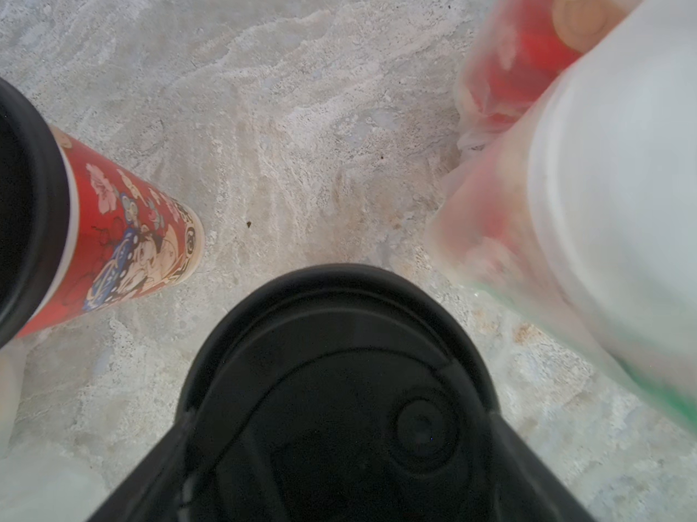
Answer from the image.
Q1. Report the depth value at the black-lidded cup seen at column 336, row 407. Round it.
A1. 8 cm

